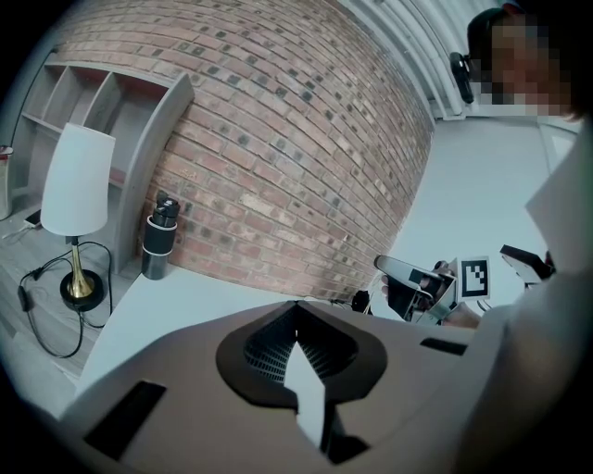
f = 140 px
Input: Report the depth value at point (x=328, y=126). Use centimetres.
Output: Looks like 48.6 centimetres.
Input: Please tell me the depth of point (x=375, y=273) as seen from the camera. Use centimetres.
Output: About 99.5 centimetres.
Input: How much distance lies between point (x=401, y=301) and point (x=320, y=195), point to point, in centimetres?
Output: It comes to 47.8 centimetres.
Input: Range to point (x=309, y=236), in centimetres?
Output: 62.5 centimetres.
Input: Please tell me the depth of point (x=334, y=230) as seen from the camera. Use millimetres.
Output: It's roughly 670 millimetres from the lens.
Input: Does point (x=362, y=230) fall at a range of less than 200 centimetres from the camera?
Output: yep
